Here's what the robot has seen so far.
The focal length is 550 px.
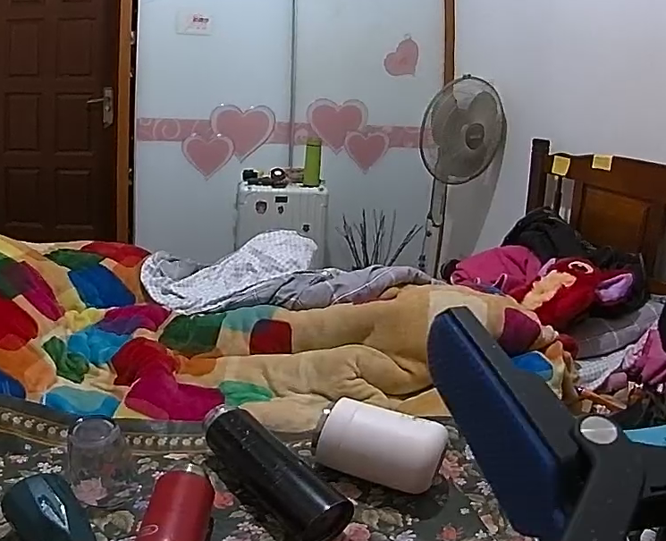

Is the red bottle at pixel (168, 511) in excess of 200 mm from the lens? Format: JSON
{"answer": true}

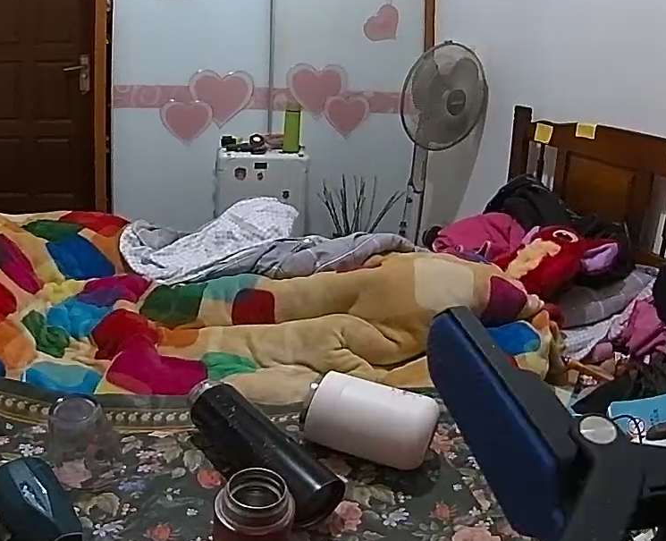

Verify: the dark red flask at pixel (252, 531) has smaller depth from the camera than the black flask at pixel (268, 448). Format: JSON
{"answer": true}

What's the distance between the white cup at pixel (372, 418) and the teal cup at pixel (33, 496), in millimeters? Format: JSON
{"answer_mm": 328}

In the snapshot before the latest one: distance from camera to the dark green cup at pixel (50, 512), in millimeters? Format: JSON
{"answer_mm": 407}

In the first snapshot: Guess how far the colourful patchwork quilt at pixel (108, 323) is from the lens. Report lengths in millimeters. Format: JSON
{"answer_mm": 1056}

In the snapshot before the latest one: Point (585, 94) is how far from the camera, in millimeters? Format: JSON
{"answer_mm": 1644}

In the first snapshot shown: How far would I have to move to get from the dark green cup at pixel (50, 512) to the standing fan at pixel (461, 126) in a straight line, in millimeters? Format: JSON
{"answer_mm": 1934}

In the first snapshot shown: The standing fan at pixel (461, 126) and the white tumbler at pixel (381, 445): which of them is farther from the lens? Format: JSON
{"answer": "standing fan"}

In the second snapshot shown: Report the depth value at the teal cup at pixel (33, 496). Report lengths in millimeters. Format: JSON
{"answer_mm": 391}

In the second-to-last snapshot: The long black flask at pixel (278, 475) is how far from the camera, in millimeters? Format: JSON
{"answer_mm": 517}

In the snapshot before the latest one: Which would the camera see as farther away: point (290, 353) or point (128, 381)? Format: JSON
{"answer": "point (290, 353)"}

